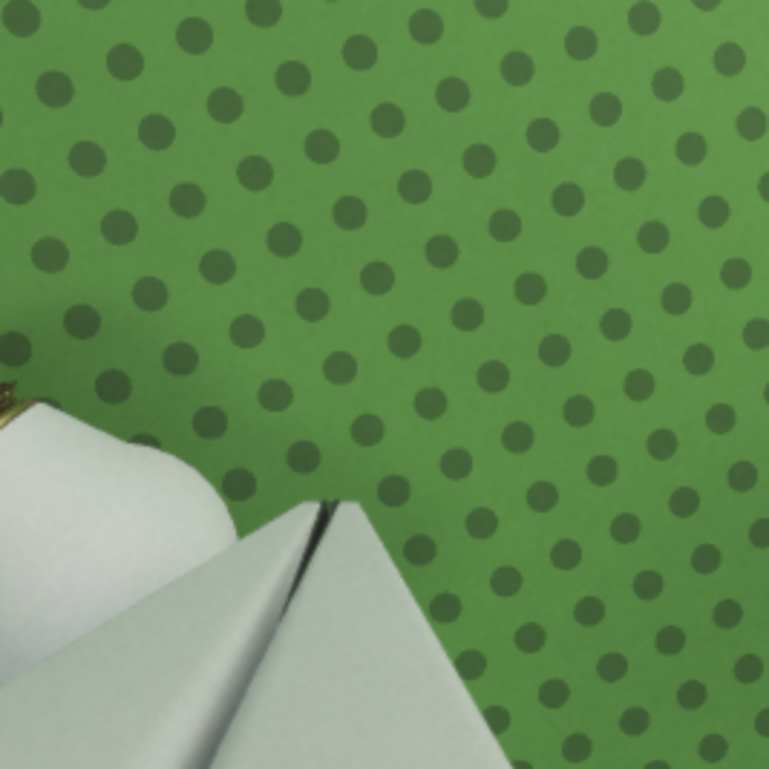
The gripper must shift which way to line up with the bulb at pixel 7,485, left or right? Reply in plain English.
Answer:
The bulb at pixel 7,485 lies to the gripper's left.
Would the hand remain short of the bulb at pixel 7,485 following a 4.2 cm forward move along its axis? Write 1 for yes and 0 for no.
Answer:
0
